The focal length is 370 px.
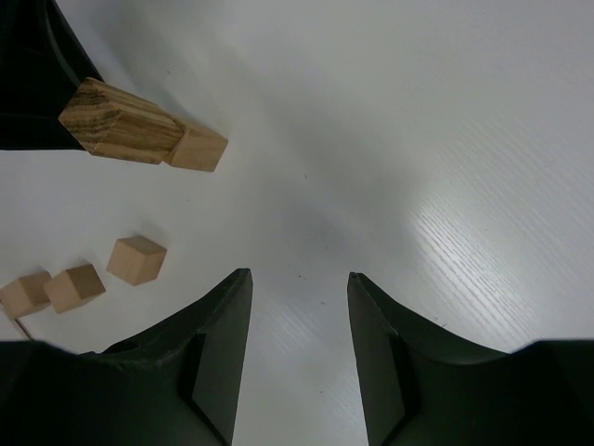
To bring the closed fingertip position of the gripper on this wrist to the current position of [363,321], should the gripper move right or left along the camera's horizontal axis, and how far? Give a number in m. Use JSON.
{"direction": "right", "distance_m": 0.021}

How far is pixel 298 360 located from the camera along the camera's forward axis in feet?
0.975

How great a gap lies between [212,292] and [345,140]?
0.634 feet

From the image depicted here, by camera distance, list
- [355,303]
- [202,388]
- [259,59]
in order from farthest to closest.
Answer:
1. [259,59]
2. [355,303]
3. [202,388]

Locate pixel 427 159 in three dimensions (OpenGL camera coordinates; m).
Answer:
(0.090, 0.049, -0.265)

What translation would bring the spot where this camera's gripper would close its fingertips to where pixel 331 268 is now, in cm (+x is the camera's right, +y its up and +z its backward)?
(2.5, -1.1, -13.7)

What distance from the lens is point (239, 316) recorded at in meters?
0.123

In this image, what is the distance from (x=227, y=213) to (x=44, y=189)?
7.46 inches

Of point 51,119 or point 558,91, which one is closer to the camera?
point 51,119

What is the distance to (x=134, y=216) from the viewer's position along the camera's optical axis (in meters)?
0.323

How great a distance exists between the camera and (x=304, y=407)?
299mm

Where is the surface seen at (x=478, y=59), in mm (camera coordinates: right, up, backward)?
(122, 118, -253)

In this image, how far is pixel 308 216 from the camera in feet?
0.943

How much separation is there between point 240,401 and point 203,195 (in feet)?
0.586

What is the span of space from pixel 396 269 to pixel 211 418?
0.211 meters

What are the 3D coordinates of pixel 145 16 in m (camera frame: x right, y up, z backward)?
(-0.135, 0.180, -0.307)

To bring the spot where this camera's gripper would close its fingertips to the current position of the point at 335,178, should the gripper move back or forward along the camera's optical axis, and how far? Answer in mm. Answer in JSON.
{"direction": "forward", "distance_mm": 132}

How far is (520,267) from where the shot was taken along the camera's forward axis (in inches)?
10.05

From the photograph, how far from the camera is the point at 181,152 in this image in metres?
0.246

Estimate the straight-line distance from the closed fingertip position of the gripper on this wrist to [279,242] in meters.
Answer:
0.146

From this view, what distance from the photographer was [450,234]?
0.868 feet

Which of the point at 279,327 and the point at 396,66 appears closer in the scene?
the point at 396,66

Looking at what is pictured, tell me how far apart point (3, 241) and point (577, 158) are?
19.65 inches

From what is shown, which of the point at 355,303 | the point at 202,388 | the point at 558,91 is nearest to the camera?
the point at 202,388

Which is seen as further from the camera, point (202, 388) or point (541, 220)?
point (541, 220)

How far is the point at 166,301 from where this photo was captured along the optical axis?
32.1 centimetres

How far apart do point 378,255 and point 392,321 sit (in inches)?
7.45
